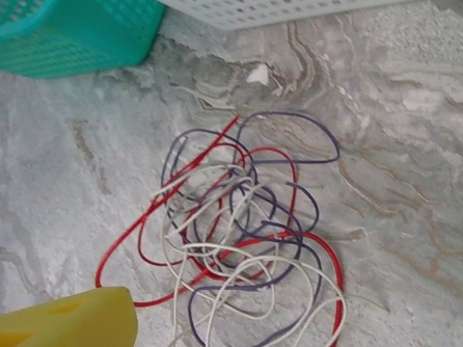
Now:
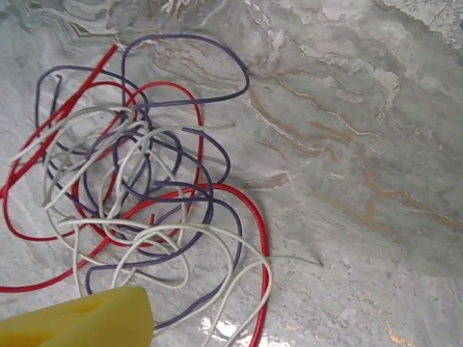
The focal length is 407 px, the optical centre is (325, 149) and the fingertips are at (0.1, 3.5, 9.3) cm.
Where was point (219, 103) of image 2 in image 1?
[312, 168]
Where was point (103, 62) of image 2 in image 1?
[227, 128]
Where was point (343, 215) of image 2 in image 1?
[410, 268]
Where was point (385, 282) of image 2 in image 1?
[444, 331]
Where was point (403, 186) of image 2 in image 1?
out of view
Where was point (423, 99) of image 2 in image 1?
out of view
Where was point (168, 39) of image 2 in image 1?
[275, 116]
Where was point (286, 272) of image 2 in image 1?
[356, 315]
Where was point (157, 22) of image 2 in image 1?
[268, 102]
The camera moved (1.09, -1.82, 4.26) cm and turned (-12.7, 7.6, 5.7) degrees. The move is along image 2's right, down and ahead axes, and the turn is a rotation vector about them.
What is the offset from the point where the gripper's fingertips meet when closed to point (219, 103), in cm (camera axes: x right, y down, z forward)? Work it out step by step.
Same point in image 1: (312, 168)
Lens distortion: small
Corrected for the turn = (312, 168) rotated by (12.7, -7.6, -5.7) degrees = (254, 81)
Disparity in x = 254 - 219 = 35 px
Pixels from centre = 254 - 325 = -71 px
Depth = (focal length * move right - pixels from centre * move ahead) / disparity = (407 * 1.09 - (-71) * 4.26) / 35 = (443.63 - (-302.46)) / 35 = 746.09 / 35 = 21.3 cm
Right of the camera = (x - centre x) * depth / focal length = (219 - 325) * 21.3 / 407 = -5.5 cm
Down from the camera = (y - centre y) * depth / focal length = (103 - 149) * 21.3 / 407 = -2.4 cm
From the fingertips = (right, down, depth) - fingertips = (-5.5, -2.4, 21.3) - (0.1, 3.5, 9.3) = (-5.6, -5.9, 12.0) cm
Between the fingers? no
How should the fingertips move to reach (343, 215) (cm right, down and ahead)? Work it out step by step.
Same point in image 1: (410, 268)
Lens distortion: small
Corrected for the turn = (410, 268) rotated by (12.7, -7.6, -5.7) degrees = (359, 167)
Disparity in y = 167 - 215 = -48 px
Pixels from centre = 167 - 149 = 18 px
Depth = (focal length * move down - pixels from centre * move ahead) / disparity = (407 * (-1.82) - 18 * 4.26) / (-48) = (-740.74 - 76.68) / (-48) = -817.42 / (-48) = 17.0 cm
Right of the camera = (x - centre x) * depth / focal length = (343 - 325) * 17.0 / 407 = 0.8 cm
Down from the camera = (y - centre y) * depth / focal length = (215 - 149) * 17.0 / 407 = 2.8 cm
From the fingertips = (right, down, depth) - fingertips = (0.8, 2.8, 17.0) - (0.1, 3.5, 9.3) = (0.7, -0.7, 7.7) cm
Between the fingers? no
